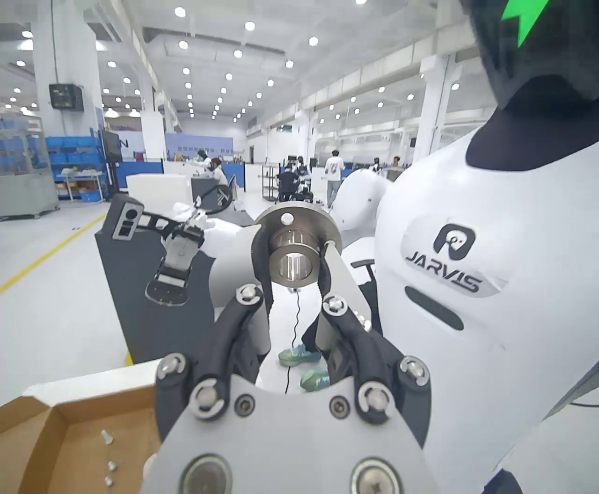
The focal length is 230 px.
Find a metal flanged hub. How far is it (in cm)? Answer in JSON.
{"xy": [298, 228], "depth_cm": 12.6}
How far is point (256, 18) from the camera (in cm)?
473.0
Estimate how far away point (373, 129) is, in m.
7.160
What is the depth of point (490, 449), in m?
0.240
